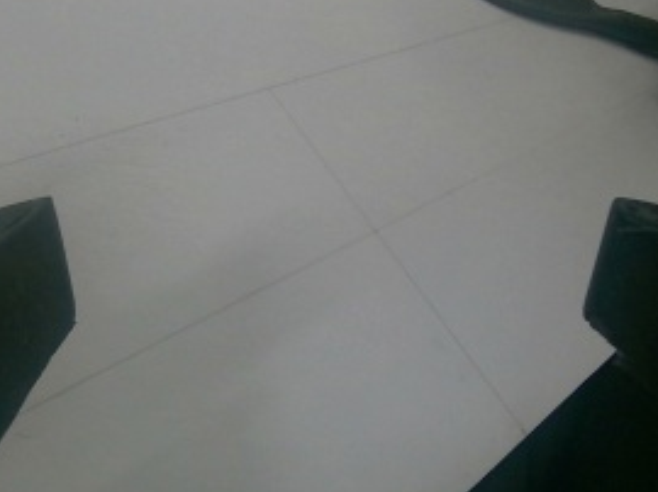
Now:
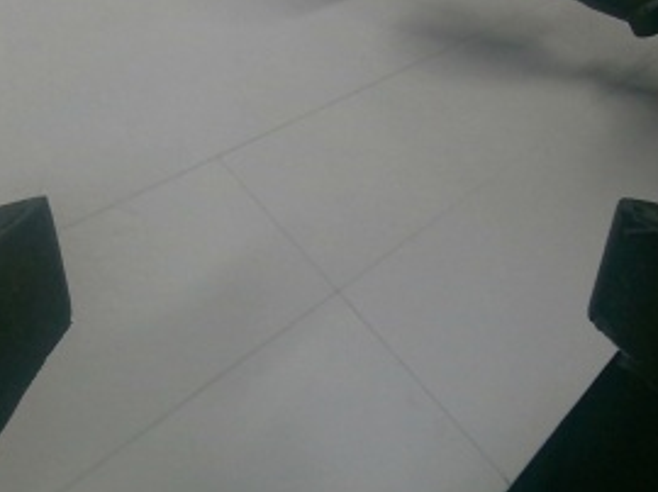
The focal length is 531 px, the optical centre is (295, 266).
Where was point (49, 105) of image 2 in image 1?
[107, 15]
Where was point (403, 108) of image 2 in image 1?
[452, 69]
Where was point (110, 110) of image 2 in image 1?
[166, 29]
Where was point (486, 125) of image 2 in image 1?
[532, 97]
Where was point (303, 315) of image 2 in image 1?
[339, 248]
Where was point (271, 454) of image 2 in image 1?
[299, 372]
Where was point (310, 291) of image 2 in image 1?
[348, 227]
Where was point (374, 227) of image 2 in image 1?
[415, 177]
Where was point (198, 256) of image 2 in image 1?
[242, 179]
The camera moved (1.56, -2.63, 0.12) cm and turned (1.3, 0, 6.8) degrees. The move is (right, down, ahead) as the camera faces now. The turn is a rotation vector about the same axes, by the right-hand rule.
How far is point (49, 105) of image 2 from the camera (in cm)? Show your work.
In image 1: (107, 15)
Lens distortion: small
With the camera's turn undone = (107, 15) rotated by (-1.3, 0, -6.8) degrees = (81, 53)
Parallax in y = 53 - 105 = -52 px
Pixels from centre = 53 - 266 = -213 px
Depth = (focal length * move down - pixels from centre * move ahead) / parallax = (531 * (-2.63) - (-213) * 0.12) / (-52) = (-1396.53 - (-25.56)) / (-52) = -1370.97 / (-52) = 26.4 cm
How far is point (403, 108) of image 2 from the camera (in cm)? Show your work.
In image 1: (452, 69)
Lens distortion: small
With the camera's turn undone = (452, 69) rotated by (-1.3, 0, -6.8) degrees = (427, 66)
Parallax in y = 66 - 108 = -42 px
Pixels from centre = 66 - 266 = -200 px
Depth = (focal length * move down - pixels from centre * move ahead) / parallax = (531 * (-2.63) - (-200) * 0.12) / (-42) = (-1396.53 - (-24)) / (-42) = -1372.53 / (-42) = 32.7 cm
